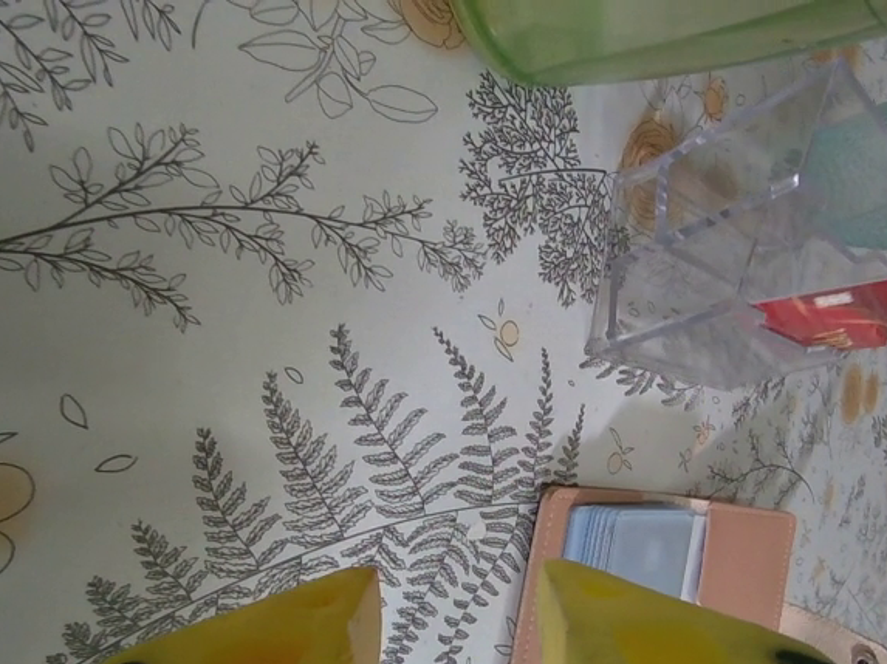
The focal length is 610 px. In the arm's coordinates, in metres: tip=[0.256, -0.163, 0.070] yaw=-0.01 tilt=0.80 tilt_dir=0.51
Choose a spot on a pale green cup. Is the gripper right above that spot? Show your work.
Pale green cup: at (675, 31)
Where the gripper would land: (290, 511)
Offset right in the image ≈ 0.057 m
Offset up in the image ≈ 0.100 m
Image right, in the arm's axes = (cos(yaw), sin(yaw)) = (cos(-0.01), sin(-0.01)) = (1.000, -0.010)
Image up, in the arm's axes = (-sin(yaw), cos(yaw)) = (0.010, 1.000)
Move = offset right · image right + offset up · image up = 0.057 · (1.000, -0.010) + 0.100 · (0.010, 1.000) = (0.058, 0.099) m
Goal = tip + move = (0.256, -0.163) + (0.058, 0.099) = (0.314, -0.064) m
Distance to move = √(0.058² + 0.099²) = 0.115 m
Lined up (within 0.02 m)? 0.115 ≥ 0.02, so no
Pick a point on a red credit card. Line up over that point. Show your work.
Red credit card: at (845, 314)
Where the gripper would land: (290, 511)
Offset right in the image ≈ 0.149 m
Offset up in the image ≈ 0.042 m
Image right, in the arm's axes = (cos(yaw), sin(yaw)) = (cos(-0.01), sin(-0.01)) = (1.000, -0.010)
Image up, in the arm's axes = (-sin(yaw), cos(yaw)) = (0.010, 1.000)
Move = offset right · image right + offset up · image up = 0.149 · (1.000, -0.010) + 0.042 · (0.010, 1.000) = (0.149, 0.041) m
Goal = tip + move = (0.256, -0.163) + (0.149, 0.041) = (0.405, -0.122) m
Distance to move = √(0.149² + 0.041²) = 0.155 m
Lined up before the move (within 0.02 m)? 0.155 ≥ 0.02, so no
